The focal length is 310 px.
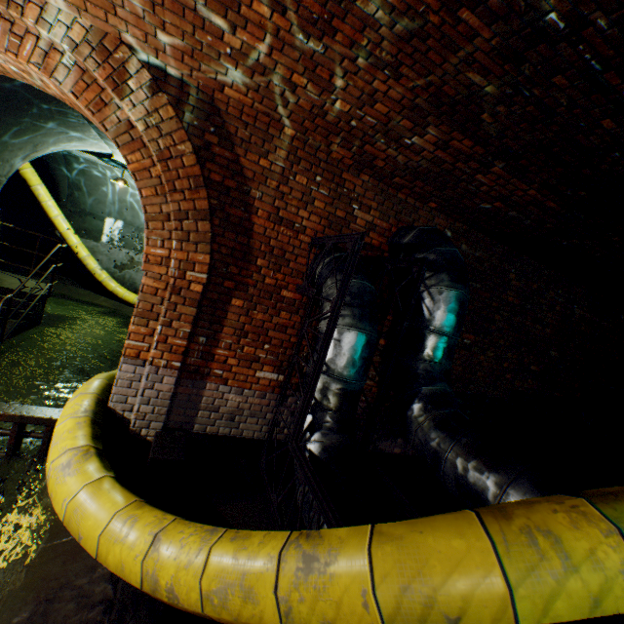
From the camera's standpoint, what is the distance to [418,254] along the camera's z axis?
369 cm

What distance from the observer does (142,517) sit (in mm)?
2135

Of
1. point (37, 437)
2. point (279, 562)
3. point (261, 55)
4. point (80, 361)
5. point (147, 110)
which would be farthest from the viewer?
point (80, 361)

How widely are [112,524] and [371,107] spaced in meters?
4.01

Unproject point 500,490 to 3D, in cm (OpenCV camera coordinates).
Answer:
(133, 126, 220)

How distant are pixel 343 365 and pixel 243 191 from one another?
2.27 meters

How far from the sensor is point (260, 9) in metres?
2.32

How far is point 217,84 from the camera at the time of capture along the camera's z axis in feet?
10.3

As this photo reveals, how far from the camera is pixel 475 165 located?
11.3ft

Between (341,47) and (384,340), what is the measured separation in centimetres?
342

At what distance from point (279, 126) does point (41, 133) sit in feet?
20.0

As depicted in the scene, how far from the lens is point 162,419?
3639 millimetres

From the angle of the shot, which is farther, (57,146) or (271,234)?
(57,146)

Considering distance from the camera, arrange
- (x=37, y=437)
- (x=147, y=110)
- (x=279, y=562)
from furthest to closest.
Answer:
(x=37, y=437) > (x=147, y=110) > (x=279, y=562)

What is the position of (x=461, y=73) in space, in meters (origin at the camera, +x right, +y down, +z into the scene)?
(1.15, -1.83, 2.40)

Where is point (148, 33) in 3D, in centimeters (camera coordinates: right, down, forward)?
(-144, -245, 275)

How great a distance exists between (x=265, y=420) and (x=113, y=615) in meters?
2.27

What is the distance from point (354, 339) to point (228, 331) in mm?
1645

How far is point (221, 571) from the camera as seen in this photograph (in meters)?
1.66

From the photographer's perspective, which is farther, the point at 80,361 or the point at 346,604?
the point at 80,361

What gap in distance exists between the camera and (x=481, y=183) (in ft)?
12.2

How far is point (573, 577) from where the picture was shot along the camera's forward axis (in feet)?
3.92

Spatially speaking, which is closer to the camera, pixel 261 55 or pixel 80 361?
pixel 261 55
